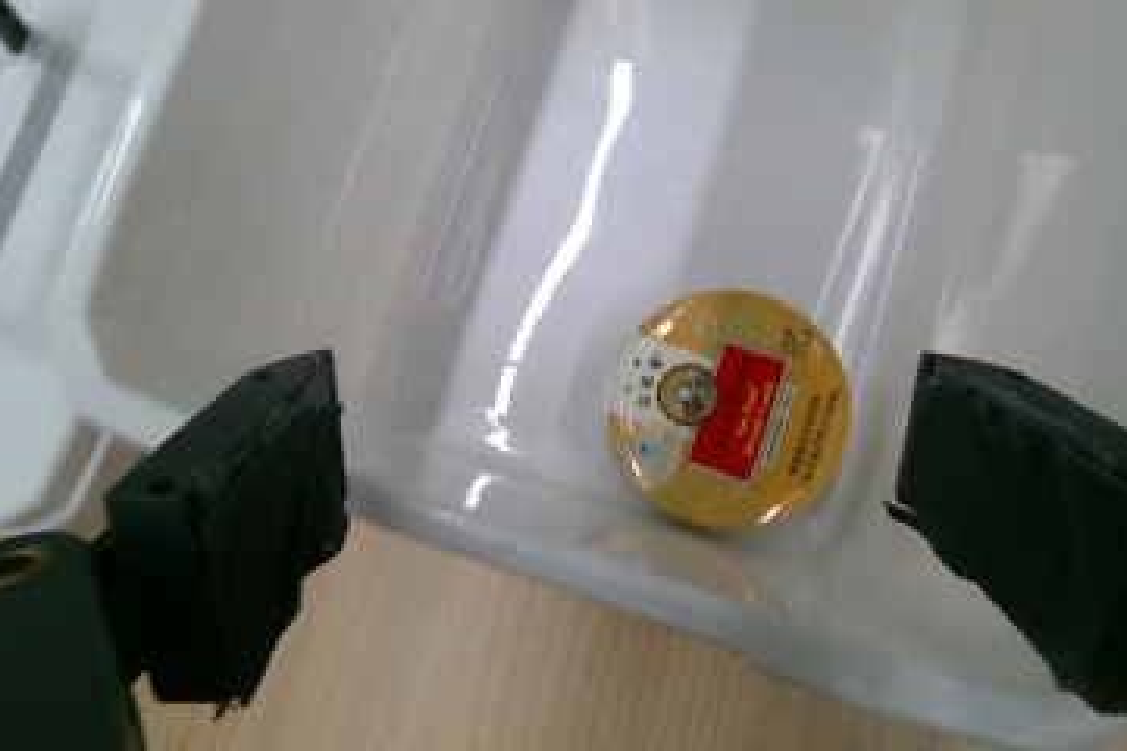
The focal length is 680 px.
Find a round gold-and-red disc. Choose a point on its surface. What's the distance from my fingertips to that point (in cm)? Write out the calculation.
Where the fingertips would meet: pixel (615, 414), depth: about 11.2 cm
Round gold-and-red disc: pixel (727, 411), depth: about 20.8 cm
Ahead = object depth - fingertip depth = 20.8 - 11.2 = 9.6 cm
Right of the fingertips: about 4.4 cm
Down from the fingertips: about 0.5 cm
Distance = sqrt(ahead^2 + right^2 + down^2) = sqrt(9.6^2 + 4.4^2 + 0.5^2) = 10.6 cm
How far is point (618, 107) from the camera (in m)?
0.246
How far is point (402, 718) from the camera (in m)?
0.220
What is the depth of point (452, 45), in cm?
25.7
